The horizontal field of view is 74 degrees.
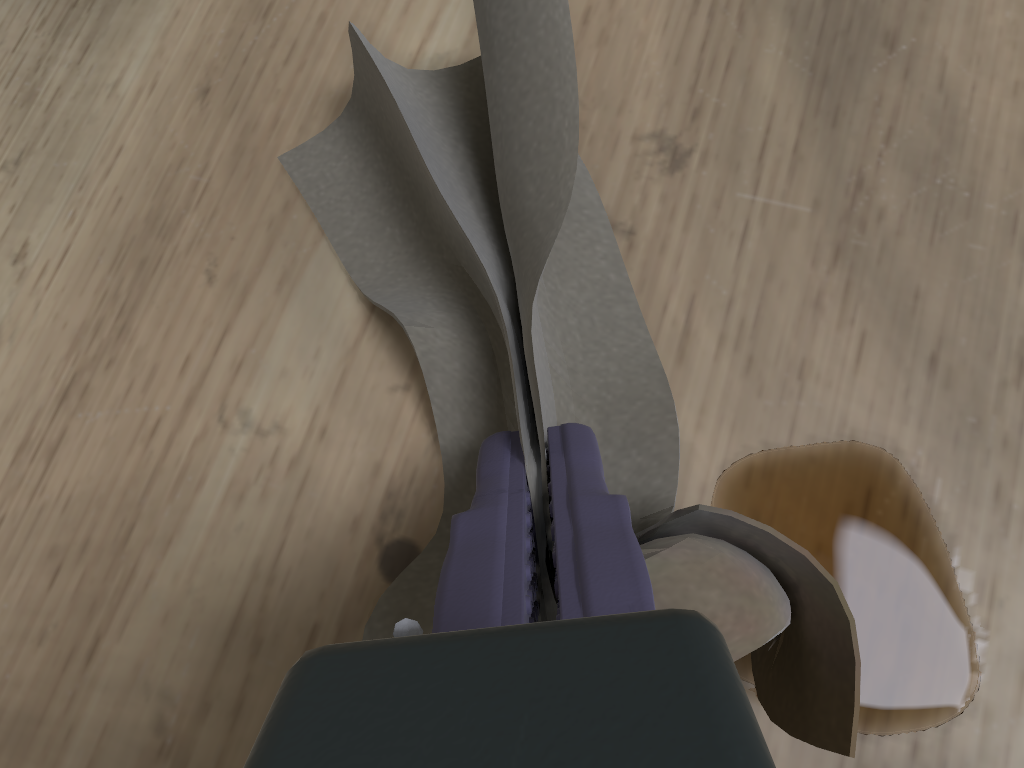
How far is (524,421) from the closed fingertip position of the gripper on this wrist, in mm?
18

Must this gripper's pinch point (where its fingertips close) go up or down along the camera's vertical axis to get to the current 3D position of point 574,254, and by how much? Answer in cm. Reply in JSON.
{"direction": "up", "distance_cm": 5.5}

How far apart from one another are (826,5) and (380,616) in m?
0.222

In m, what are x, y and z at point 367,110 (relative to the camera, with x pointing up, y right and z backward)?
(0.083, -0.044, -0.205)

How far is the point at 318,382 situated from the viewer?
0.641 feet

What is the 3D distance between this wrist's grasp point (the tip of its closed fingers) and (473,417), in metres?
0.023

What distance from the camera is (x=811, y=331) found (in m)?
0.184

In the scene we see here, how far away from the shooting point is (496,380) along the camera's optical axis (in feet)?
0.590

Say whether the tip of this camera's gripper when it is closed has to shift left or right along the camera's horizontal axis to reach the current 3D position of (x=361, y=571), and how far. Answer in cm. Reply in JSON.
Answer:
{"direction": "left", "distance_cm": 4.7}

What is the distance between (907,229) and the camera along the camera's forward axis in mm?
189

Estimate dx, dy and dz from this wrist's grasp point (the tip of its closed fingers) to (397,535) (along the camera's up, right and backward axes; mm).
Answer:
(-22, -37, -13)

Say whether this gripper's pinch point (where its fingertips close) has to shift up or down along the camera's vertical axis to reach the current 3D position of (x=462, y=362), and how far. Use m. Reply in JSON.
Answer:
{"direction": "up", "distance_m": 0.024}

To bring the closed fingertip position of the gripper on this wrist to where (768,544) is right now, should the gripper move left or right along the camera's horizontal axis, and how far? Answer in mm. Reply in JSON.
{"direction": "right", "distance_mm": 47}

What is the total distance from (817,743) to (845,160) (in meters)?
0.154

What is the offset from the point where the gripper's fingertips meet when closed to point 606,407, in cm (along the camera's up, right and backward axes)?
(1.2, 1.7, -0.6)

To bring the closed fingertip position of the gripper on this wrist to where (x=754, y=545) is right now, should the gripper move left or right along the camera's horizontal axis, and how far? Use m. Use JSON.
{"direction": "right", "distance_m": 0.046}

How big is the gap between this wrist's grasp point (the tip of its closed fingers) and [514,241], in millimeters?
55

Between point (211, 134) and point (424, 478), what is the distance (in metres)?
0.137

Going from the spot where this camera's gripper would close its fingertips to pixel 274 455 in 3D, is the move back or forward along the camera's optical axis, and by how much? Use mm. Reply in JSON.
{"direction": "forward", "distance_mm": 23}

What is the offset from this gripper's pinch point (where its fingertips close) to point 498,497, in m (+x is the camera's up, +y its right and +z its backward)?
(-0.004, -0.010, 0.035)
